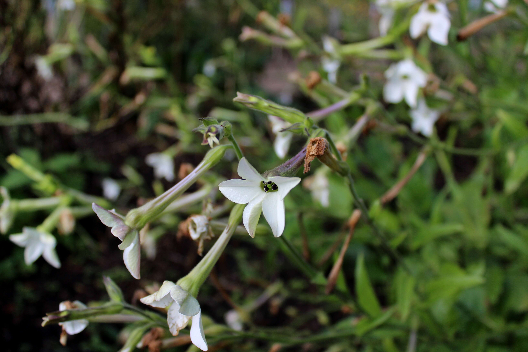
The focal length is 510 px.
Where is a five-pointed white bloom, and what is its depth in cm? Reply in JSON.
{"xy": [259, 197], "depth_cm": 20.9}
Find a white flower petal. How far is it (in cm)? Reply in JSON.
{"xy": [274, 212], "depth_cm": 20.5}
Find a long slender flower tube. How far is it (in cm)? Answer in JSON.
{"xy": [151, 212], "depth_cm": 22.5}
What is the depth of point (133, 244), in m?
0.223
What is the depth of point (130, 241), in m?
0.223
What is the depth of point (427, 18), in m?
0.327
